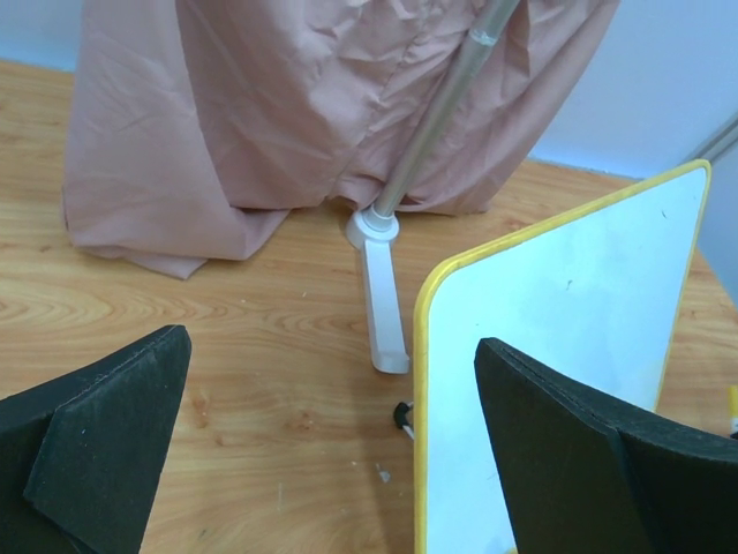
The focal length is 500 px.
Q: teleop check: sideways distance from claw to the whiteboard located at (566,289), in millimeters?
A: Roughly 149 mm to the right for the whiteboard located at (566,289).
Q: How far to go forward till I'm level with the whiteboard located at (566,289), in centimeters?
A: 12.3 cm from the fingertips.
